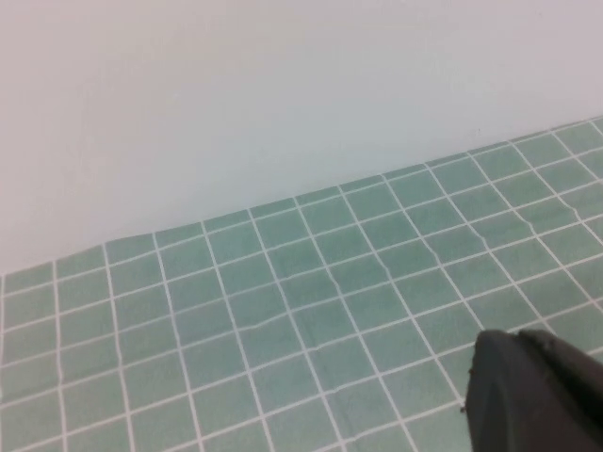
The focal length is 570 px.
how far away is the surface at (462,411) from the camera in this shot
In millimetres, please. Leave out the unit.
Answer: 401
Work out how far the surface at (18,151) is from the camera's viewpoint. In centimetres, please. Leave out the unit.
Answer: 43.7
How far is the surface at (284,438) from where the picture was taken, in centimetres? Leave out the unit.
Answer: 40.2
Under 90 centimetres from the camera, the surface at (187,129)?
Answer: yes
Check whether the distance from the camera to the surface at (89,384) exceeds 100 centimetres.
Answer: no
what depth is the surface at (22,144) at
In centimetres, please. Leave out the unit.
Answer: 43.4
